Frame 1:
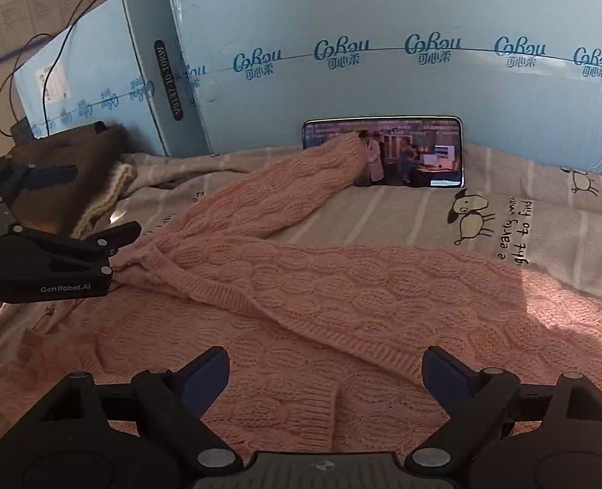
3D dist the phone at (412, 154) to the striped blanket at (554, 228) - 6.3 inches
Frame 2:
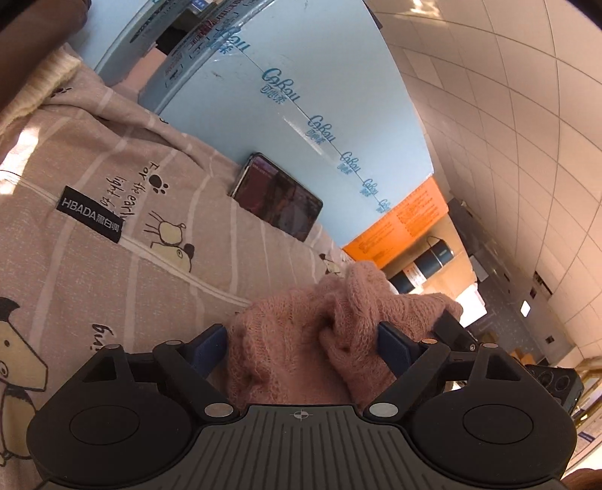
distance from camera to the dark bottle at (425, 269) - 28.4 inches
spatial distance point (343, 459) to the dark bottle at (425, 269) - 29.6 inches
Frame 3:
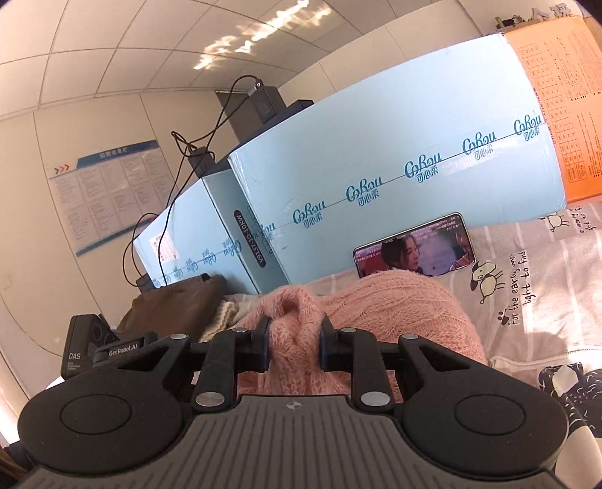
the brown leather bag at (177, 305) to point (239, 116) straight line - 143.9 inches
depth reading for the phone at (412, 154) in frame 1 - 13.6 inches
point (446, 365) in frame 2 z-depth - 3.1 inches
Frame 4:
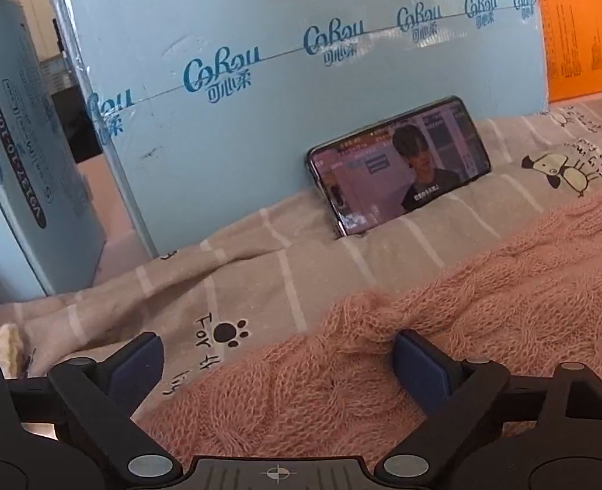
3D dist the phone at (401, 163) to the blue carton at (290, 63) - 4.5 inches
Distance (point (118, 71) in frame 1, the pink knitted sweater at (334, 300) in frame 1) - 16.9 inches
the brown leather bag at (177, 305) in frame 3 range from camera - 19.2 inches
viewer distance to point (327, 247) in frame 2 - 19.1 inches
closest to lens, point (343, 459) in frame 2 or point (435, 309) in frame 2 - point (343, 459) in frame 2
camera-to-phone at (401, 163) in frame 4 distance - 12.9 inches
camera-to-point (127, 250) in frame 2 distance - 5.7 inches
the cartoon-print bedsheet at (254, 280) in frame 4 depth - 10.2 inches
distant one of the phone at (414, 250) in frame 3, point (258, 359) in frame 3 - the phone at (414, 250) in frame 3
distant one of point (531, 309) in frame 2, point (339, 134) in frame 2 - point (531, 309) in frame 2
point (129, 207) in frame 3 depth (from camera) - 83.3 inches
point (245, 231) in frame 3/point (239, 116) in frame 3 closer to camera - point (245, 231) in frame 3
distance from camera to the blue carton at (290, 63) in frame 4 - 11.0 inches
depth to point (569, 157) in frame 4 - 11.5 inches
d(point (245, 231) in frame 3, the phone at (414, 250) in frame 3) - 12.2 inches
